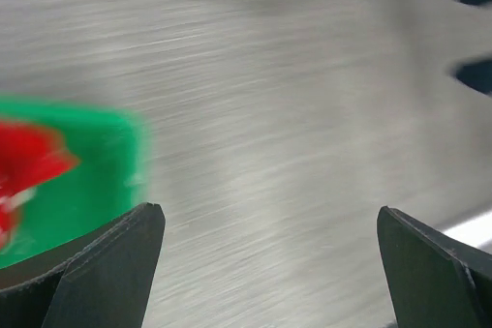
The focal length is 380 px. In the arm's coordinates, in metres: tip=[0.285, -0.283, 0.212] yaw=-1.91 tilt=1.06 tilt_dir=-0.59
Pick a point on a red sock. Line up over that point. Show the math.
Red sock: at (7, 180)
Spot straight below the gripper: (179, 214)
Offset right in the picture ≈ -0.119 m
Offset up in the picture ≈ 0.022 m
Picture right, in the arm's axes = (cos(yaw), sin(yaw)) = (cos(-1.91), sin(-1.91)) = (-0.333, -0.943)
Picture up, in the arm's axes = (-sin(yaw), cos(yaw)) = (0.943, -0.333)
Move = offset right × picture right + offset up × picture up = -0.119 × (-0.333, -0.943) + 0.022 × (0.943, -0.333) = (0.060, 0.105) m
Target = tip + move = (0.285, -0.283) + (0.060, 0.105) = (0.345, -0.178) m
Length of the move = √(0.060² + 0.105²) = 0.121 m
Lined up already (within 0.02 m)? 0.121 ≥ 0.02, so no
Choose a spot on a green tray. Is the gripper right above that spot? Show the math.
Green tray: at (85, 176)
Spot straight below the gripper: (179, 214)
Offset right in the picture ≈ -0.074 m
Offset up in the picture ≈ 0.030 m
Picture right, in the arm's axes = (cos(yaw), sin(yaw)) = (cos(-1.91), sin(-1.91)) = (-0.333, -0.943)
Picture up, in the arm's axes = (-sin(yaw), cos(yaw)) = (0.943, -0.333)
Move = offset right × picture right + offset up × picture up = -0.074 × (-0.333, -0.943) + 0.030 × (0.943, -0.333) = (0.053, 0.060) m
Target = tip + move = (0.285, -0.283) + (0.053, 0.060) = (0.338, -0.223) m
Length of the move = √(0.053² + 0.060²) = 0.080 m
Lined up (within 0.02 m)? 0.080 ≥ 0.02, so no
